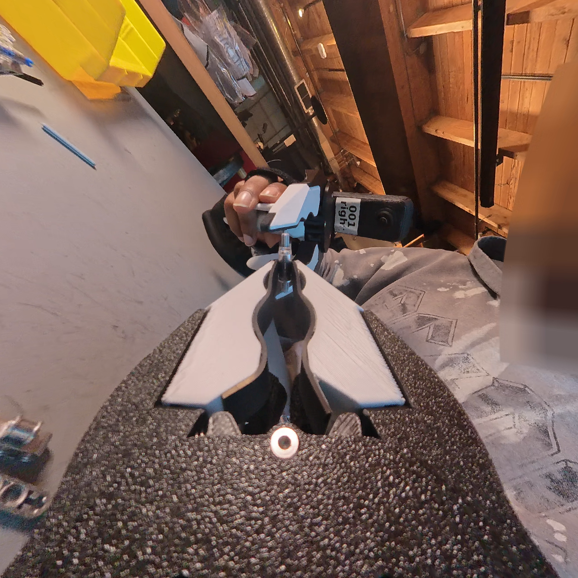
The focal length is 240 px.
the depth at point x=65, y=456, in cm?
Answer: 10.0 cm
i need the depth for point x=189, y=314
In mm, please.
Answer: 225 mm
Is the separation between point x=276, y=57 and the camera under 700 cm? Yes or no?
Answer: Yes
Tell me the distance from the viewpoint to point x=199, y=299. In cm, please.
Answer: 25.4 cm
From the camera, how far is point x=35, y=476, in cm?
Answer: 9.0 cm
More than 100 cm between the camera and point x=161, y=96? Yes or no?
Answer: No
